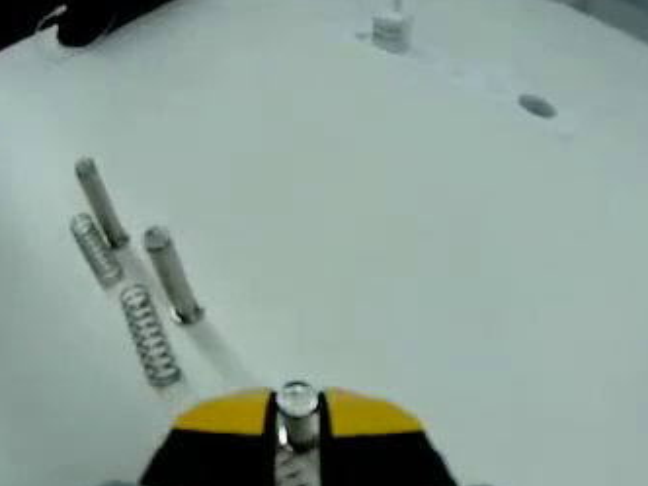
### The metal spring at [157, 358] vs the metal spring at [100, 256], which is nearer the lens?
It looks like the metal spring at [157, 358] is nearer.

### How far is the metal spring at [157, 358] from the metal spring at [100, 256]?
Straight line: 74 mm.

